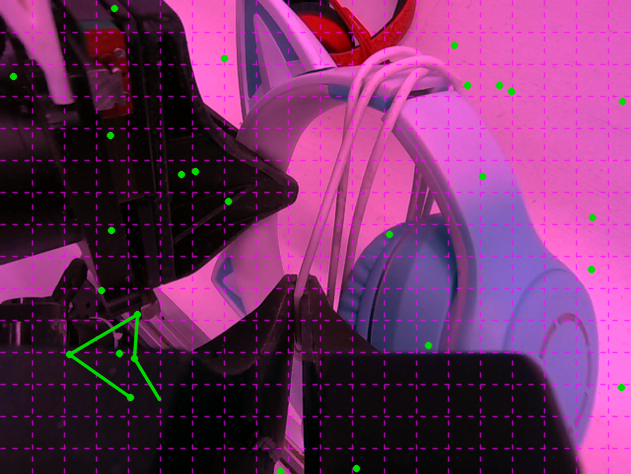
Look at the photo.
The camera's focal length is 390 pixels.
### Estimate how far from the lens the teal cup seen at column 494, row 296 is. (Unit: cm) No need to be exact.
9

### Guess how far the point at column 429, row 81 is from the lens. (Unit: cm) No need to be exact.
10

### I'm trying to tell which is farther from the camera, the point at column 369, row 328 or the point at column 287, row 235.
point at column 287, row 235

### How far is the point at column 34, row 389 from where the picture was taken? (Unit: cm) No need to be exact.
3

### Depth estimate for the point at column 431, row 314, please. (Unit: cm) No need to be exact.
10

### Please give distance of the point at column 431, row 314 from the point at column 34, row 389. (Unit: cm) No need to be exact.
9

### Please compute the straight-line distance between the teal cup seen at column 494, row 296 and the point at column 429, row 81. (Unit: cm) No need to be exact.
6

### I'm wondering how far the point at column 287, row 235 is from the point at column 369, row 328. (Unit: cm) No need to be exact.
30

